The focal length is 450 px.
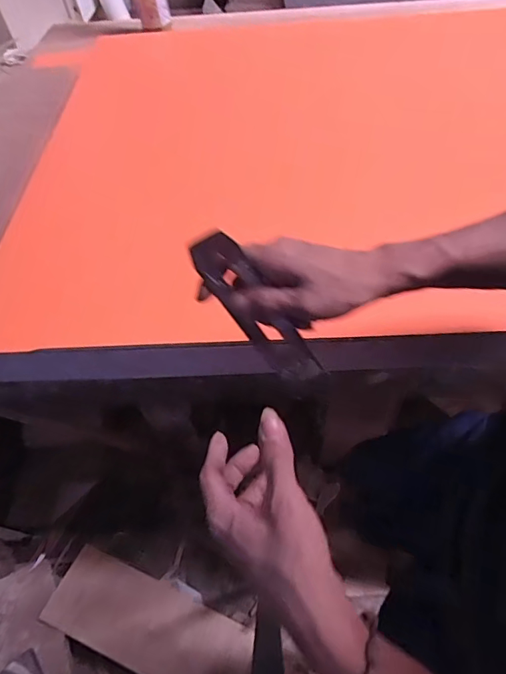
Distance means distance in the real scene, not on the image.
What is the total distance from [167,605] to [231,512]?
106.6cm

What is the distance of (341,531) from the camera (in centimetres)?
130.4

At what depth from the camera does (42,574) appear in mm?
1170

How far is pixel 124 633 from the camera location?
1135mm

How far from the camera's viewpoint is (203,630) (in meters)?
1.19

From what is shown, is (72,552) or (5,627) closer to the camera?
(5,627)

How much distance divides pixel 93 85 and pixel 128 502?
3.737ft

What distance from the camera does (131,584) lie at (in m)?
1.22

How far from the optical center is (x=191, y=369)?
0.60m

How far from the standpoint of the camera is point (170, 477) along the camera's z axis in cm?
138.8

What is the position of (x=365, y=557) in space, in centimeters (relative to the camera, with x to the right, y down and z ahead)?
(31.1, 60.6, 127.3)

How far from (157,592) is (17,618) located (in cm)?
33.1

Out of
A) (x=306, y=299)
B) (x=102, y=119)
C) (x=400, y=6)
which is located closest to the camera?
(x=306, y=299)

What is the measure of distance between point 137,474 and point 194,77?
1.13m

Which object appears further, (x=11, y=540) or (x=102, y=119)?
(x=11, y=540)

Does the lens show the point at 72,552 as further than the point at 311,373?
Yes

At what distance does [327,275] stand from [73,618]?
1169mm

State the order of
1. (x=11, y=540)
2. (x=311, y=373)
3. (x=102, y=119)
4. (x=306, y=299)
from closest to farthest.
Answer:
(x=306, y=299)
(x=311, y=373)
(x=102, y=119)
(x=11, y=540)

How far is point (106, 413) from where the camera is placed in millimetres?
1186

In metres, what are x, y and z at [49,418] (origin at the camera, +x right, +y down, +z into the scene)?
(-0.523, 0.207, 1.164)

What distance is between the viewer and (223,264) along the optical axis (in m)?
0.36

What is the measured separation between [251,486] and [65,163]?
550mm

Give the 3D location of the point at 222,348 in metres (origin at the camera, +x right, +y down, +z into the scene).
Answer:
(-0.037, 0.013, 0.551)
